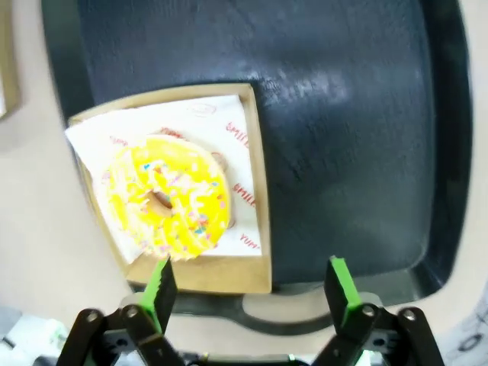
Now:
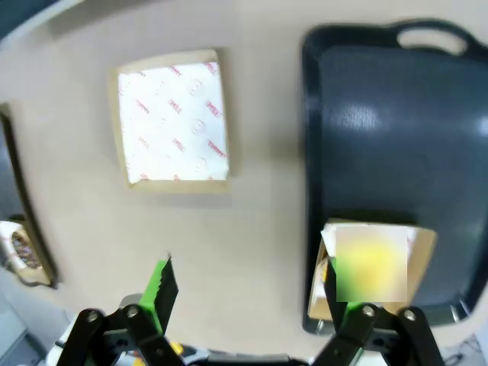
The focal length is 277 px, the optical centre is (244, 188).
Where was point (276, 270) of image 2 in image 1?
[93, 217]
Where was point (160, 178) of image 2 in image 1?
out of view
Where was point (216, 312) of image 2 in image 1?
[74, 284]
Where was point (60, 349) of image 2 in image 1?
[4, 345]
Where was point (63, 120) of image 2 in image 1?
out of view
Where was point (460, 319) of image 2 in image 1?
[428, 293]
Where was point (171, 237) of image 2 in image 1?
[10, 191]
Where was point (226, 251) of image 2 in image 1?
[46, 198]
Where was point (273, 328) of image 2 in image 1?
hidden
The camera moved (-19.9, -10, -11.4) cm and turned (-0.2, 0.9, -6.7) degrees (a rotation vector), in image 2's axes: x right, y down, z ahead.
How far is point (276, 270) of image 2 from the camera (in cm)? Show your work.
In image 1: (93, 217)
Lens distortion: too large to triangulate
Estimated depth ≈ 35.9 cm
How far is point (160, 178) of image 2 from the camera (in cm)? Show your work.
In image 1: out of view, so can't triangulate
Estimated depth ≈ 33.3 cm
